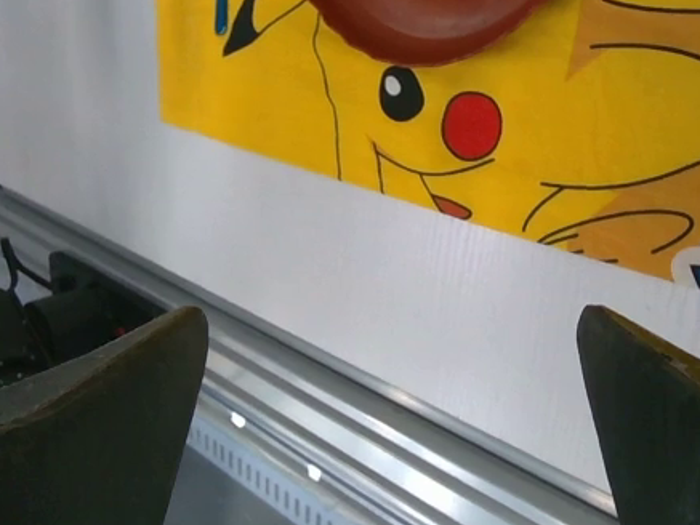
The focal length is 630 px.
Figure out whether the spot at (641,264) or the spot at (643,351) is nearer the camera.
the spot at (643,351)
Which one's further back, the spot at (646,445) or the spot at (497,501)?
the spot at (497,501)
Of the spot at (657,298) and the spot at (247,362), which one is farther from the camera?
the spot at (247,362)
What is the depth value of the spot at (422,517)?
40.2 cm
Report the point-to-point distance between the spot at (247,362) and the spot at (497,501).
21.7 cm
